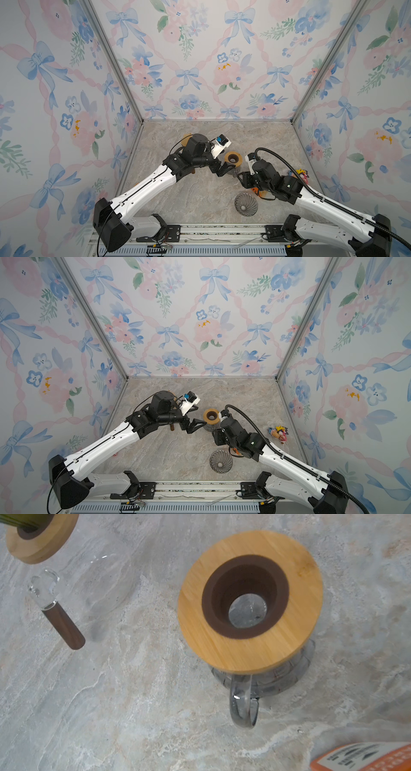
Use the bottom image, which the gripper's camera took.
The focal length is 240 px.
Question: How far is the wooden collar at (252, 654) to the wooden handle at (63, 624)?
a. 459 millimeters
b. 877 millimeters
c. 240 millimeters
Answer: c. 240 millimeters

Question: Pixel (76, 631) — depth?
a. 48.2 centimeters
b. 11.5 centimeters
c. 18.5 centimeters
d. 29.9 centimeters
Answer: d. 29.9 centimeters

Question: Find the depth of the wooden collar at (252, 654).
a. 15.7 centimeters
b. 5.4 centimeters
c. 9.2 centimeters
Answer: a. 15.7 centimeters

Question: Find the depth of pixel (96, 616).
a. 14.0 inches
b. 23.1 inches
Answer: a. 14.0 inches

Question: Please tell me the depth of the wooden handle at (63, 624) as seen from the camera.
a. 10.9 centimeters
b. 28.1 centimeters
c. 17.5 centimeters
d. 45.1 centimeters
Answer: b. 28.1 centimeters

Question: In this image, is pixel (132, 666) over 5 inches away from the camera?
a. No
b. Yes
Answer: b. Yes

